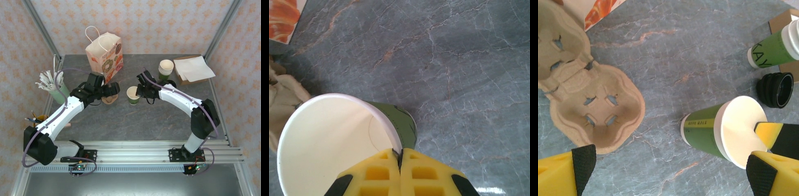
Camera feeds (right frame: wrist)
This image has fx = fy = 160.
Query: Is the gripper more to the left than the cardboard tray located at x=599, y=114 is? Write 1 for yes and 0 for no.
Result: 0
Query: Figure out if the end effector must move up or down in its own image frame to point at the stacked cups located at x=772, y=49.
Result: Up.
Query: Would moving the gripper 200 millimeters in its pointing direction leave it still before the stacked cups located at x=772, y=49? Write 1 for yes and 0 for no.
Result: 1
Query: What's the sideways correction so the jaws line up with the stacked cups located at x=772, y=49?
Result: 237 millimeters to the right.
Query: In the approach direction, what's the distance between the fingertips and the cardboard tray located at x=599, y=114?
Result: Around 140 millimeters.
Query: Find: distance between gripper tips and the black lid located at x=775, y=90.
Result: Around 378 millimeters.
